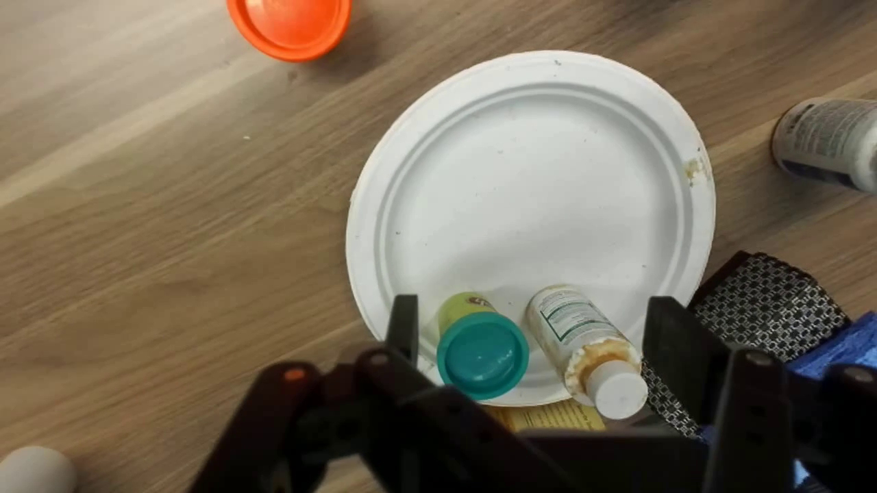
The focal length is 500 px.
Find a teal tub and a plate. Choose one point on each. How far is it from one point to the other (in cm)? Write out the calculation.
Teal tub: pixel (484, 355), depth ≈ 27.3 cm
Plate: pixel (534, 178), depth ≈ 29.7 cm
Offset in the image plane ≈ 10.5 cm
Depth offset = 29.7 - 27.3 = 2.4 cm
Total distance = sqrt(offset in the image plane^2 + depth offset^2) = sqrt(10.5^2 + 2.4^2) = 10.8 cm
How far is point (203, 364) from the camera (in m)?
0.316
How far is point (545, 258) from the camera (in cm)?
31.5
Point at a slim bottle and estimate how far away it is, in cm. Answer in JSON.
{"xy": [573, 324], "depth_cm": 27.1}
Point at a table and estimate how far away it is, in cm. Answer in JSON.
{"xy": [171, 259], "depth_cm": 29.3}
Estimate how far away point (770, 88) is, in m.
0.294
